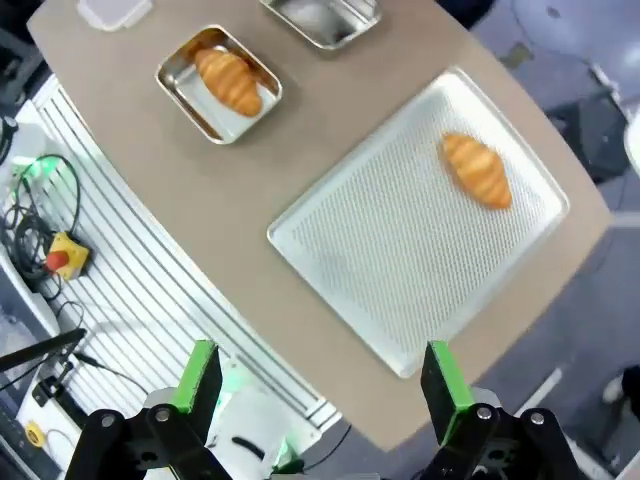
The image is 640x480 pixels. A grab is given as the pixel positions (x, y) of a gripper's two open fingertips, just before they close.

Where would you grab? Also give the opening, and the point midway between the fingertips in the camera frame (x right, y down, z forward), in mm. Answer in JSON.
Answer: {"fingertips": [[451, 179], [487, 143]], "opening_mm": 86, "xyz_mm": [221, -128, 498]}

